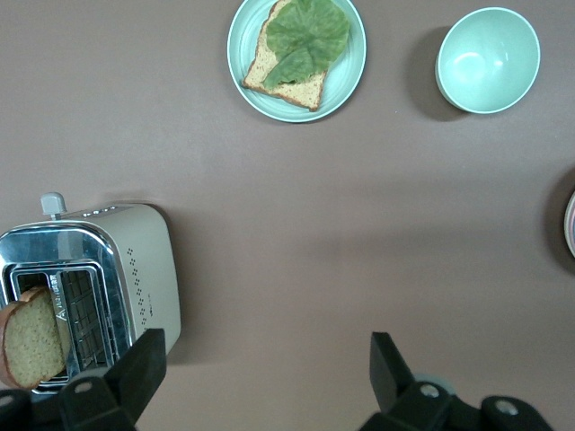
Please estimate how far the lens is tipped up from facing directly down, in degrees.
9

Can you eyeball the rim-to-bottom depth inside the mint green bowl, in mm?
43

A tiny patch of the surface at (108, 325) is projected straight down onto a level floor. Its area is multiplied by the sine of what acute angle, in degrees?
78

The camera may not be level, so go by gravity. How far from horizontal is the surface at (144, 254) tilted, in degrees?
89

